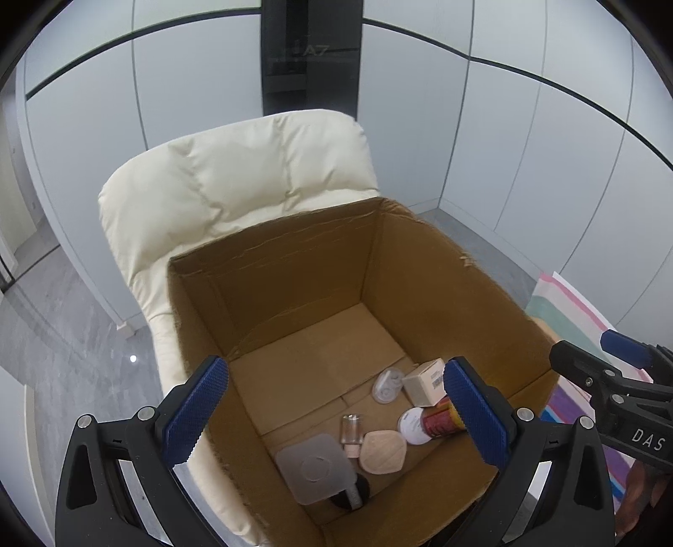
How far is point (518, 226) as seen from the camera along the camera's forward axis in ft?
3.712

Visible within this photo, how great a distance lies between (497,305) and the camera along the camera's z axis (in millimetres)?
228

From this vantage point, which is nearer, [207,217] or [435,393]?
[435,393]

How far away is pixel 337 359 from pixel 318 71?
33.96 inches

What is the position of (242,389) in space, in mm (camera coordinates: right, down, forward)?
(-135, 155, 340)

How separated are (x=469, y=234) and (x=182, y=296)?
1556mm

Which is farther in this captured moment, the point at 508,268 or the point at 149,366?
the point at 508,268

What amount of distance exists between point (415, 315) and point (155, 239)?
1.291ft

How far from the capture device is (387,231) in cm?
34.1

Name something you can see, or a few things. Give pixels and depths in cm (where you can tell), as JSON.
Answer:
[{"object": "small white carton", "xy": [425, 383], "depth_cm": 30.9}, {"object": "open cardboard box", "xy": [442, 278], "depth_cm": 28.8}, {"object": "glass vial", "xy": [351, 429]}, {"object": "cream padded chair", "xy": [236, 176], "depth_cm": 38.3}, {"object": "grey square lid", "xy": [312, 467], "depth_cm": 24.7}, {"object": "clear plastic case", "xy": [387, 385]}]

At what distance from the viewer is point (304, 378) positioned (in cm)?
36.4

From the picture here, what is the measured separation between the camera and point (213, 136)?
34.6cm

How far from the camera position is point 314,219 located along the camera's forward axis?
11.52 inches

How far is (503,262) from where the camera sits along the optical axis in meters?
1.237

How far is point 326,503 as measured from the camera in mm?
239

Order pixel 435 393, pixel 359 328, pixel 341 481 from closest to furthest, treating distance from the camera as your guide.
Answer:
pixel 341 481 → pixel 435 393 → pixel 359 328

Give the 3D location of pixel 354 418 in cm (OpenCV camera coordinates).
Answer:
(2.6, 17.6, 30.7)

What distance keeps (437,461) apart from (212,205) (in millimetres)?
496
